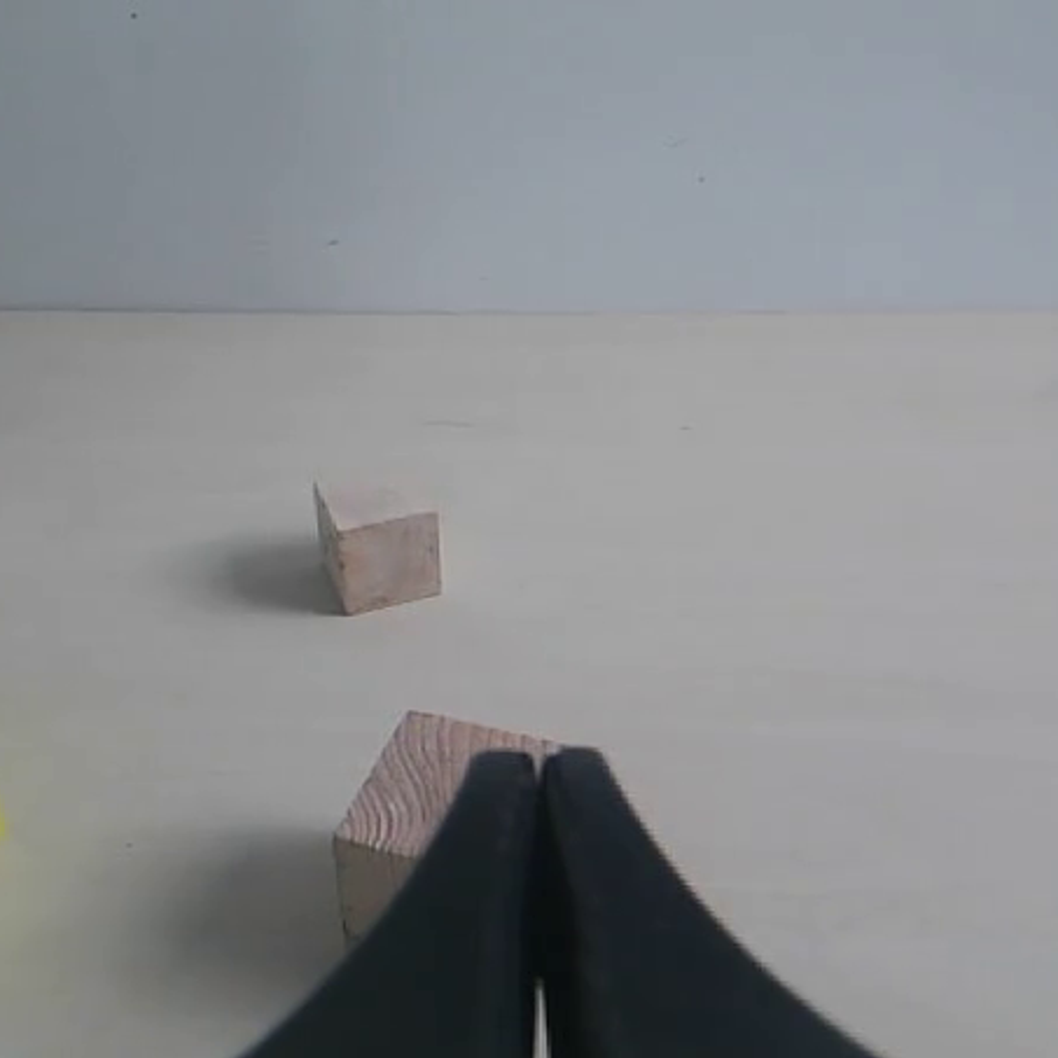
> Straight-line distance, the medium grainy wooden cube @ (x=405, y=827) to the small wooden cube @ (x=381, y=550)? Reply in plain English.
Measured point to point, the medium grainy wooden cube @ (x=405, y=827) and the small wooden cube @ (x=381, y=550) are 157mm apart.
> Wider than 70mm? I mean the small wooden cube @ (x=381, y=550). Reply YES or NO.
NO
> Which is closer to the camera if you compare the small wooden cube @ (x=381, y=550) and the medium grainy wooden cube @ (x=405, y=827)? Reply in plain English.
Between the small wooden cube @ (x=381, y=550) and the medium grainy wooden cube @ (x=405, y=827), the one that comes first in depth is the medium grainy wooden cube.
